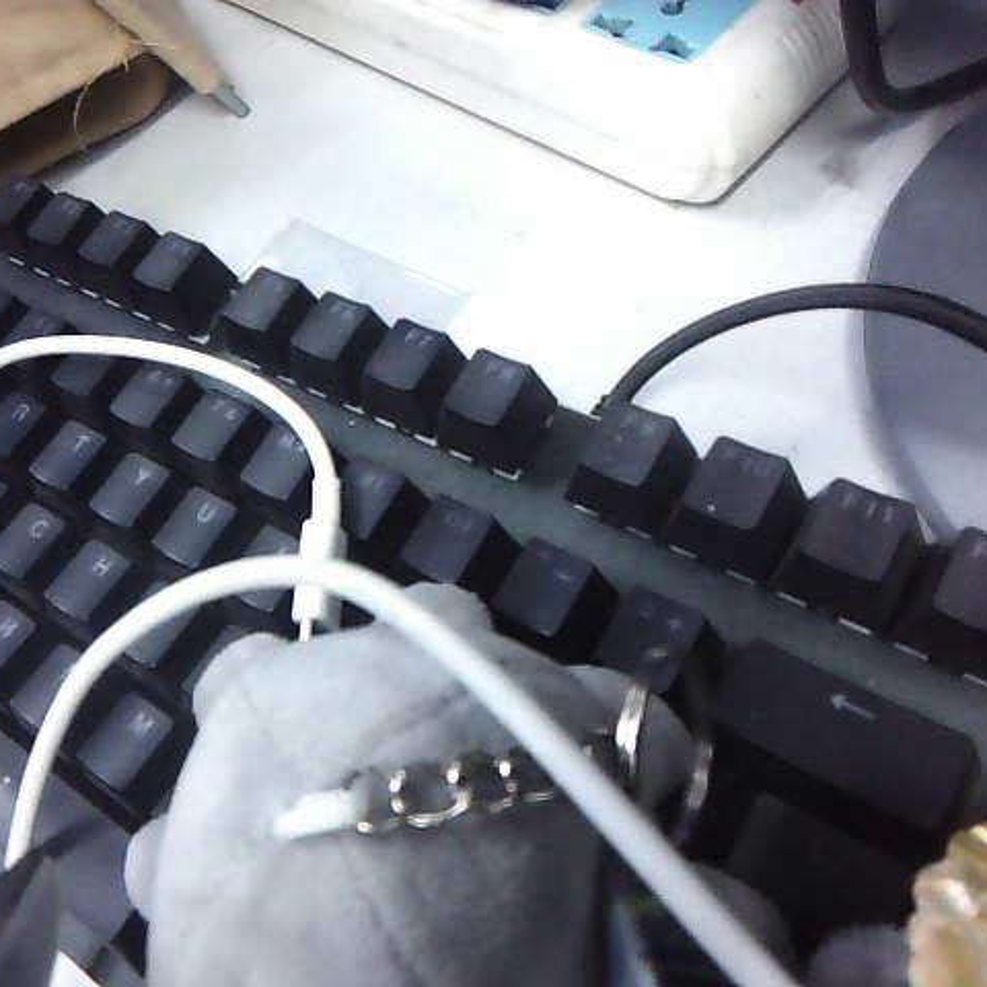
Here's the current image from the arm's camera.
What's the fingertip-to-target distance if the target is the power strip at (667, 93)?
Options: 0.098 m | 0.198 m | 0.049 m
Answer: 0.198 m
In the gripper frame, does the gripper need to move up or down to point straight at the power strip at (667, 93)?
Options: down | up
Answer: up
